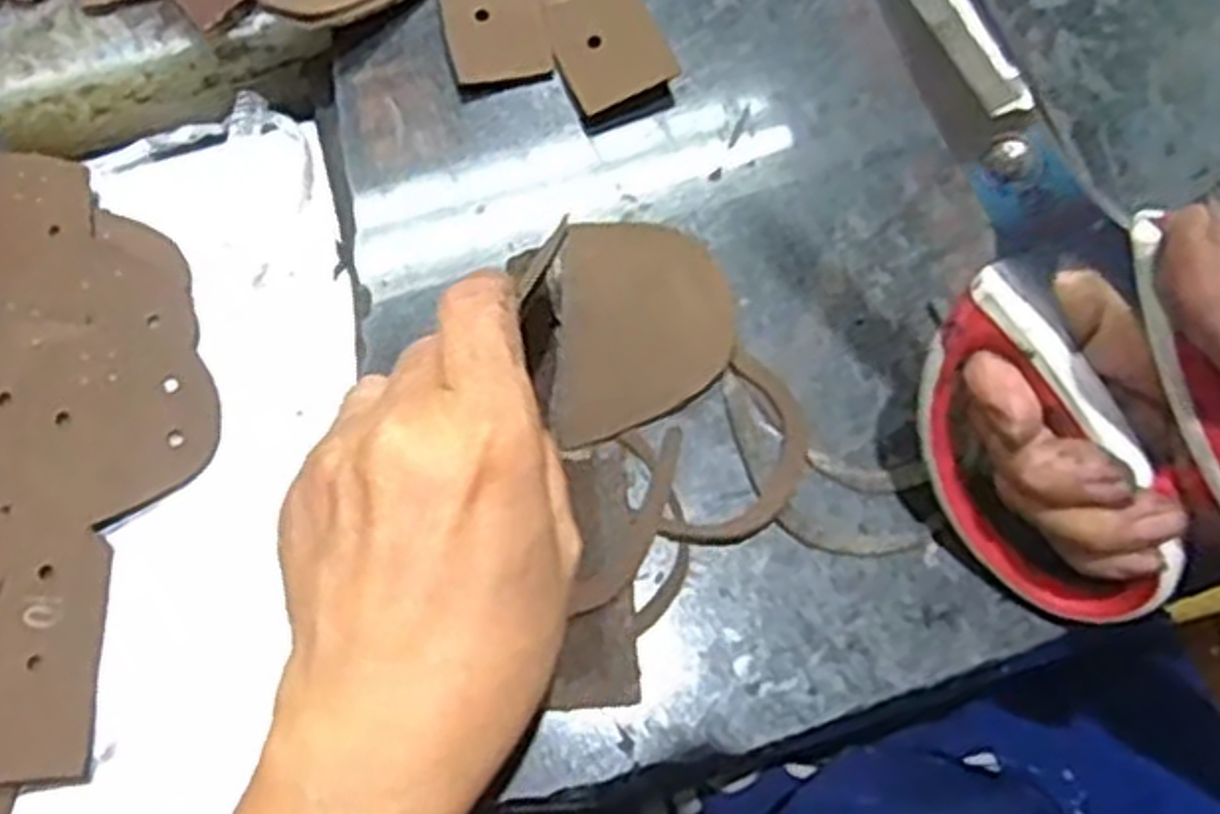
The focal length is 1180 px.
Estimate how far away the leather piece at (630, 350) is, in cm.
35.4
